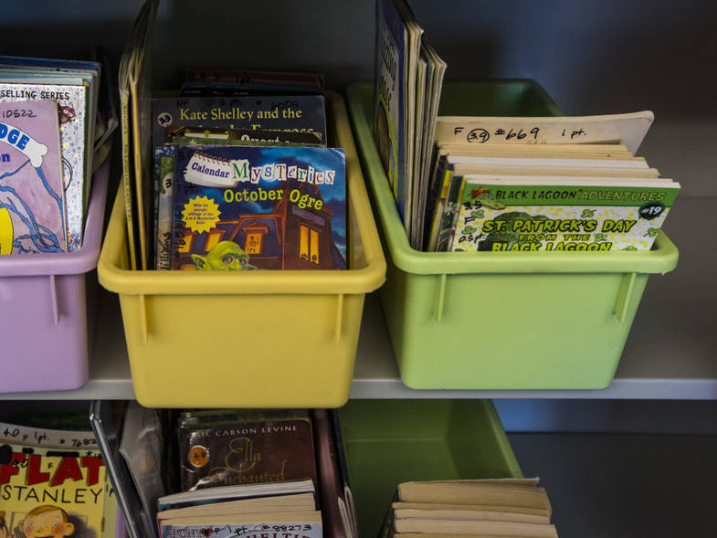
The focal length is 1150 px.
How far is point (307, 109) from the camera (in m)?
1.03
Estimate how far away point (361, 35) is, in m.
1.13
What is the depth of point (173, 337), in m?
0.90
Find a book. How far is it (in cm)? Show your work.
Location: (137, 134)
Edge pixels: (135, 269), (146, 0)
Size in pixels = √((146 − 135)² + (269 − 0)²) = 269 px
Real size ≈ 21.1 cm
Depth = focal length × real size ÷ size in pixels = 1150 × 21.1 ÷ 269 = 90.2 cm
